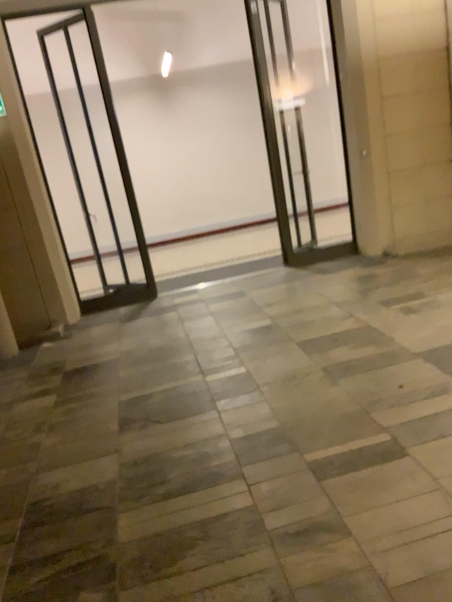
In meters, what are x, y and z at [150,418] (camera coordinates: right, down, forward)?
(-0.45, 0.76, 3.08)

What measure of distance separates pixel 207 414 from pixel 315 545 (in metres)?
1.23

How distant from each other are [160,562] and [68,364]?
8.31ft

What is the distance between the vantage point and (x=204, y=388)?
11.0ft

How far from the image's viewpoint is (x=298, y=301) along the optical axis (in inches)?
187

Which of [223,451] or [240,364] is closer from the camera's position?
[223,451]

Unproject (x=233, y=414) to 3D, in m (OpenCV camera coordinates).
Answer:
(0.05, 0.70, 2.97)

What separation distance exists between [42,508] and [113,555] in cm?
56

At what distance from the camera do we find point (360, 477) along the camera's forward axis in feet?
7.32

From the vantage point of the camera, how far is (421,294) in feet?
14.2

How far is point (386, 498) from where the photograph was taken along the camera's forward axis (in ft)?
6.82

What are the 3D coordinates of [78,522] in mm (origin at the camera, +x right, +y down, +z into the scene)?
(-664, 1028, 2277)

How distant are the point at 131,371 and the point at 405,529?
7.86 feet

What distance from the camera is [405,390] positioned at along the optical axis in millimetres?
2867

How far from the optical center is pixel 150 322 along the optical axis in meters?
4.90

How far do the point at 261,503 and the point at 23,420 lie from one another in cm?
190

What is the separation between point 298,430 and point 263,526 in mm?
705

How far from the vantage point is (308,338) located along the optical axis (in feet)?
12.6

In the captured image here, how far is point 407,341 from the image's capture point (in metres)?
3.48
